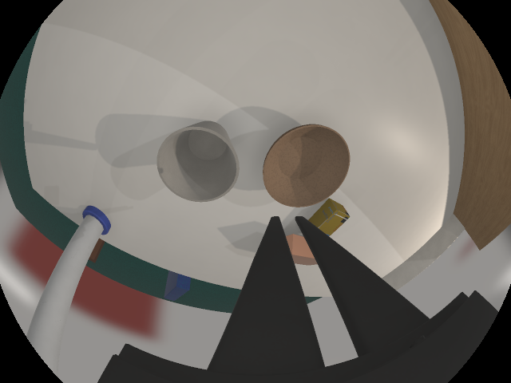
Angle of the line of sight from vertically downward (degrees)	37
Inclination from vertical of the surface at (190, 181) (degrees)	10
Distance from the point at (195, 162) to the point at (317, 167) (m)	0.200
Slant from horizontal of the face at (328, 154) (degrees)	41
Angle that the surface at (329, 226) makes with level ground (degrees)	0
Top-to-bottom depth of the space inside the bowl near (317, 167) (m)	0.040
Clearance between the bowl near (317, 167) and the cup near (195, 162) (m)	0.040
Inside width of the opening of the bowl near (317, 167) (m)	0.133
